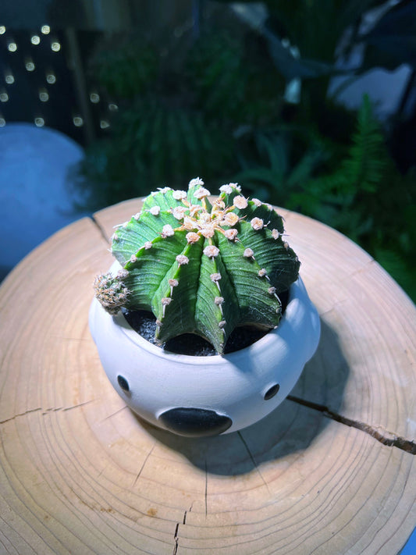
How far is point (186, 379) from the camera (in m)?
0.155
